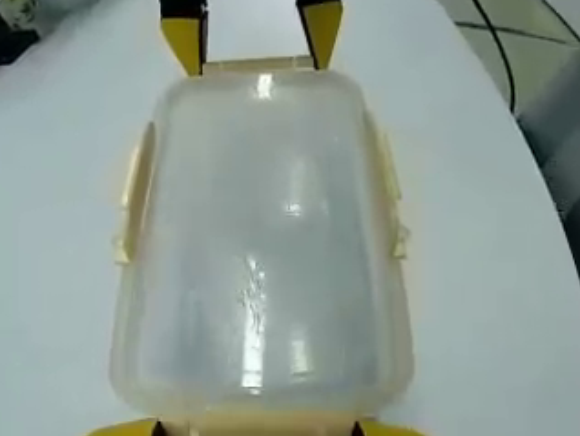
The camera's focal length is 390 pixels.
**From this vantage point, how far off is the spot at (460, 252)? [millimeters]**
241

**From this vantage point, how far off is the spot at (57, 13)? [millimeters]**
524

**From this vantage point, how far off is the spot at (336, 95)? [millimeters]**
175

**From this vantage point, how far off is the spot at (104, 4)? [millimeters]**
517

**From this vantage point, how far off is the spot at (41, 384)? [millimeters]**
205

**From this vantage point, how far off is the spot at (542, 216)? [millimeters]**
252

